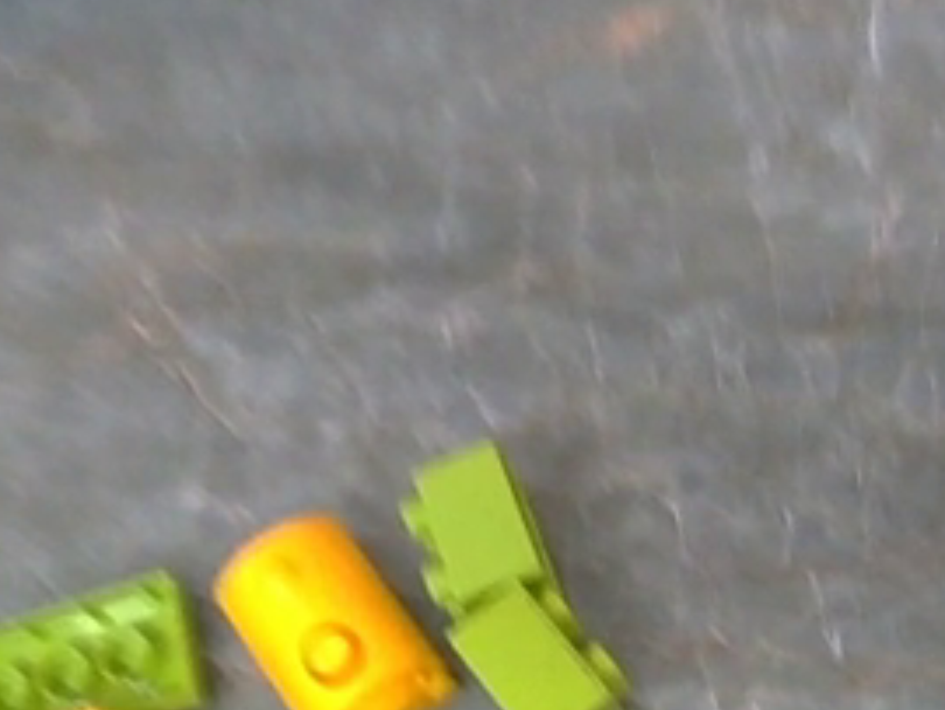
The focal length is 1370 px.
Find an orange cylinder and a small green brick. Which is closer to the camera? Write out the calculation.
Orange cylinder: pixel (330, 634), depth ~ 29.2 cm
Small green brick: pixel (120, 652), depth ~ 32.8 cm
Comparison: 29.2 < 32.8
Closer: orange cylinder
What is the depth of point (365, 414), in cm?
34.0
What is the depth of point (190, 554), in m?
0.34
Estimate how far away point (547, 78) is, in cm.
35.6
